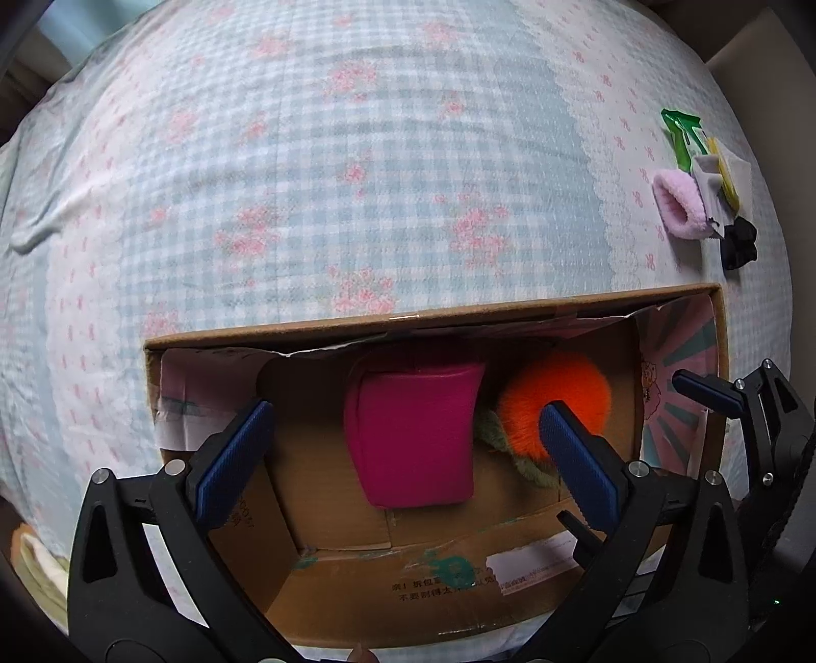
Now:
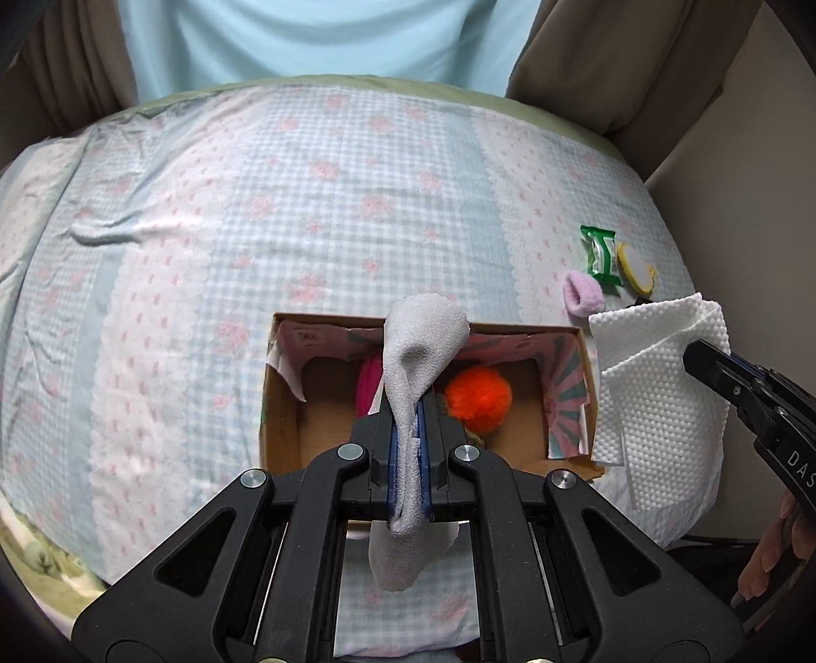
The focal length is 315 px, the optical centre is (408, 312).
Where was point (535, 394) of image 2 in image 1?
[629, 366]
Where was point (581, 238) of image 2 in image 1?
[662, 126]
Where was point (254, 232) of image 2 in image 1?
[170, 166]
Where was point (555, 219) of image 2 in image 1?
[629, 93]
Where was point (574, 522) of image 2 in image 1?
on the gripper
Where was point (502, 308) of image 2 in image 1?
[582, 227]
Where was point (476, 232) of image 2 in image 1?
[525, 102]
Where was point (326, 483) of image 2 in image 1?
on the gripper
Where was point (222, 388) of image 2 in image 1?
hidden
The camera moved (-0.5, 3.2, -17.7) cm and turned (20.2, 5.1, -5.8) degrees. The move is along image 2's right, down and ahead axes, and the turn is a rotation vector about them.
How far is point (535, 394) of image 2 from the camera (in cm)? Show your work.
Same point in image 1: (629, 366)
Lens distortion: too large to triangulate
Depth ≈ 37.5 cm
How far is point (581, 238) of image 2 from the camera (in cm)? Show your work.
Same point in image 1: (662, 126)
Lens distortion: too large to triangulate
Depth ≈ 50.4 cm
